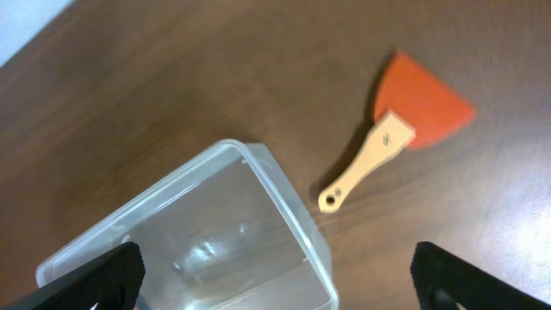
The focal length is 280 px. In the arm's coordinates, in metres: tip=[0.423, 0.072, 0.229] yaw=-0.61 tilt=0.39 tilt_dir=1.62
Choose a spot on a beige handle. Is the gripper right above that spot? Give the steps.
Beige handle: at (391, 134)
Going straight down, the gripper lands at: (324, 159)
Gap right in the picture ≈ 0.070 m
Gap up in the picture ≈ 0.031 m
Picture right, in the arm's axes = (cos(yaw), sin(yaw)) = (cos(-0.61), sin(-0.61)) = (0.820, -0.573)
Picture up, in the arm's axes = (-sin(yaw), cos(yaw)) = (0.573, 0.820)
Move = gap right × picture right + gap up × picture up = 0.070 × (0.820, -0.573) + 0.031 × (0.573, 0.820) = (0.075, -0.015) m
New position = tip + move = (0.423, 0.072) + (0.075, -0.015) = (0.498, 0.057) m
Length of the move = √(0.075² + (-0.015)²) = 0.076 m
Lined up (within 0.02 m)? 0.076 ≥ 0.02, so no
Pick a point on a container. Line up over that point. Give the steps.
Container: at (219, 224)
Going straight down, the gripper lands at: (324, 159)
Gap right in the picture ≈ -0.136 m
Gap up in the picture ≈ -0.092 m
Picture right, in the arm's axes = (cos(yaw), sin(yaw)) = (cos(-0.61), sin(-0.61)) = (0.820, -0.573)
Picture up, in the arm's axes = (-sin(yaw), cos(yaw)) = (0.573, 0.820)
Move = gap right × picture right + gap up × picture up = -0.136 × (0.820, -0.573) + (-0.092) × (0.573, 0.820) = (-0.164, 0.002) m
New position = tip + move = (0.423, 0.072) + (-0.164, 0.002) = (0.259, 0.074) m
Length of the move = √((-0.164)² + 0.002²) = 0.164 m
Already lined up (within 0.02 m)? 0.164 ≥ 0.02, so no
